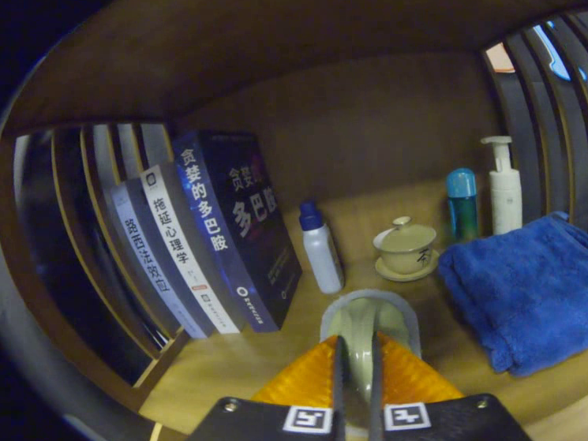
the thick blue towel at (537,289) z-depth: 12.4 centimetres
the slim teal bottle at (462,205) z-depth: 25.1 centimetres
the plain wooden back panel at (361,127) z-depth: 33.5 centimetres
